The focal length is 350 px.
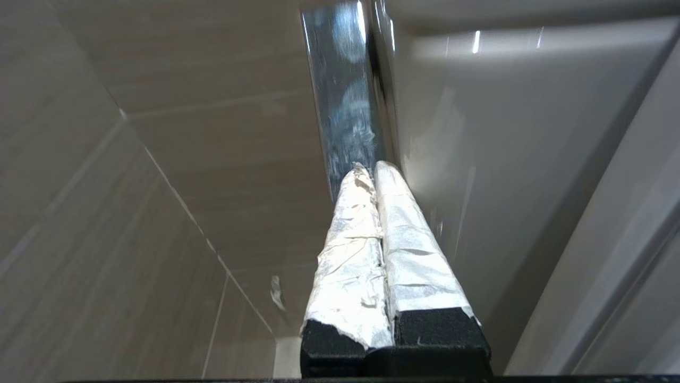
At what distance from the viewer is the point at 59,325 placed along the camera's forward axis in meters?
0.306

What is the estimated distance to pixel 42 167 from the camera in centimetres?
31.6

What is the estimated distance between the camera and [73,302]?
1.069 ft

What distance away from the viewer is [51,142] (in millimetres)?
328

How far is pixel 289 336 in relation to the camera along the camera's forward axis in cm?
82.5

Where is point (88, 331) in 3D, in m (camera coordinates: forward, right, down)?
(0.337, -0.252, 0.136)

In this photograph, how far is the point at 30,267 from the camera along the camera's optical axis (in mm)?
288

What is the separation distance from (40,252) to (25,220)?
31 millimetres

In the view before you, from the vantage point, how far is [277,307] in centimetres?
73.5

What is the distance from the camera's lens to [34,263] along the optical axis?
0.293m

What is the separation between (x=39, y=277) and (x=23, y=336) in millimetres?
48

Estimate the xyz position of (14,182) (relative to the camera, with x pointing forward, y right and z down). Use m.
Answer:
(0.288, -0.278, -0.010)

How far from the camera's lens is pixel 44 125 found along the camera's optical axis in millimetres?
325

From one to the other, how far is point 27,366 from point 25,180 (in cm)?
15.5

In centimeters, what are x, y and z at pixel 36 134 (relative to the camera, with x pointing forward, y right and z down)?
(31.4, -28.3, -5.5)
